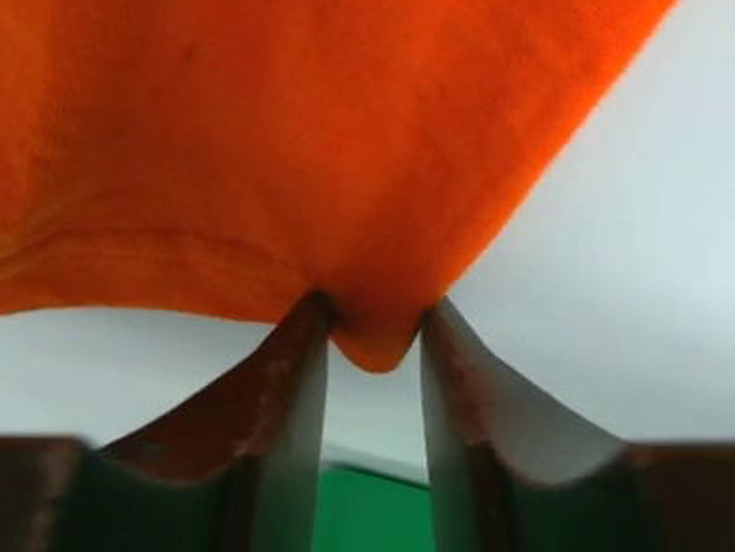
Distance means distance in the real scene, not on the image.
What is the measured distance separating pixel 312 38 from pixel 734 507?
0.086 m

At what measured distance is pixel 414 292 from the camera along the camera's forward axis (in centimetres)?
13.3

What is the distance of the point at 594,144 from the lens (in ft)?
0.377

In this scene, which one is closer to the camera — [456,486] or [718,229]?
[456,486]

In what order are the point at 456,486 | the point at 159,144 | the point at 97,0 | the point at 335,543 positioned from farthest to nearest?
1. the point at 335,543
2. the point at 159,144
3. the point at 97,0
4. the point at 456,486

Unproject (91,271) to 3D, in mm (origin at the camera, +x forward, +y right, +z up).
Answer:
(145, -55, 1)

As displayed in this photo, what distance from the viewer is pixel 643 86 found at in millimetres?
106

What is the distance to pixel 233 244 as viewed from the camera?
0.451 ft

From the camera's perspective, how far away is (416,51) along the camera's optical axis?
3.92 inches

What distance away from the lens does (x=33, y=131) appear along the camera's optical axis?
0.115m

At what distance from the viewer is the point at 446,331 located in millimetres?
117

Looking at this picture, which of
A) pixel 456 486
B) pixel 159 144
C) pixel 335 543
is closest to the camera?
pixel 456 486

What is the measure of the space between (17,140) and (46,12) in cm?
2.6

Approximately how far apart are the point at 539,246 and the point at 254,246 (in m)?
0.053

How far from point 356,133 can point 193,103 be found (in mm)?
27

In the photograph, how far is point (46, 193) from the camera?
0.126 metres

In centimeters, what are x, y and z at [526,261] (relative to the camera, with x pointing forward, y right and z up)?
(13.8, 3.0, 0.3)

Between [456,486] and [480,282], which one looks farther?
[480,282]

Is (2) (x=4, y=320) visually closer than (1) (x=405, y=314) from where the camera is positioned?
No

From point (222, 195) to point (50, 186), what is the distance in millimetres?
30

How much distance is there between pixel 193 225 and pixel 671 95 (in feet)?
0.280

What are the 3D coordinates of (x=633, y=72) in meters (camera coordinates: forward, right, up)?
(0.104, 0.039, 0.030)

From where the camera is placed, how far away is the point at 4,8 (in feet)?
0.330
